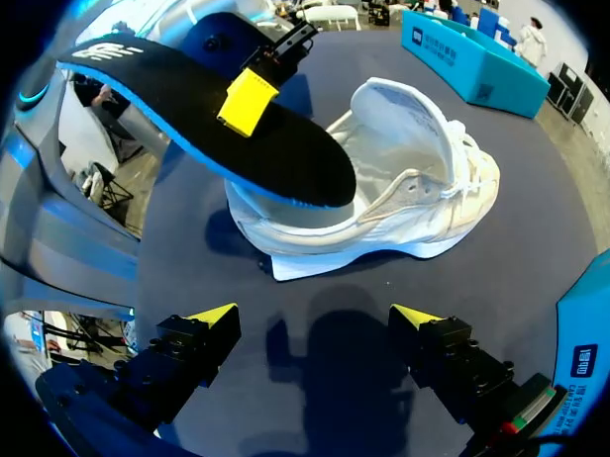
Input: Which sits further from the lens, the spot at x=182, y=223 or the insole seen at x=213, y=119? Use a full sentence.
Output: Between the spot at x=182, y=223 and the insole seen at x=213, y=119, the one that lies farther from the camera is the spot at x=182, y=223.
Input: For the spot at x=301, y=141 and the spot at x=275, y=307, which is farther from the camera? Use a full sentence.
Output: Looking at the spot at x=301, y=141 and the spot at x=275, y=307, the one further back is the spot at x=275, y=307.
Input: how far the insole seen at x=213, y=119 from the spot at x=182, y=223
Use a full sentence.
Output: The insole seen at x=213, y=119 and the spot at x=182, y=223 sit about 22.8cm from each other.
